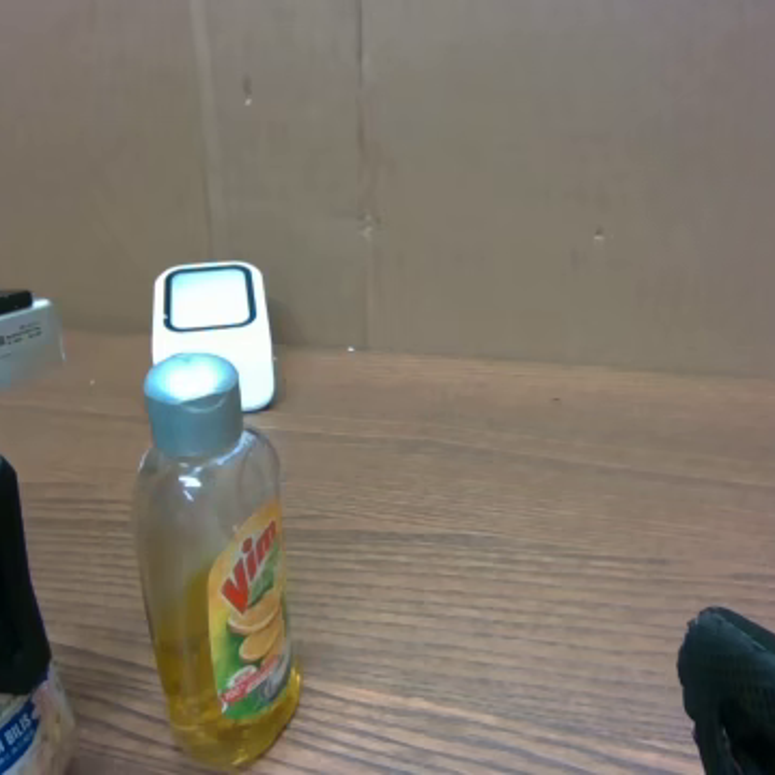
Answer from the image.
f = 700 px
Operator: How far ahead of the fingertips, in the direction they point, is the bottle? Tell me briefly.
Robot: I'd say 4.8 inches.
Operator: Where does the bottle sit laterally compared with the fingertips? Tell me briefly.
Robot: From here, 1.9 inches left.
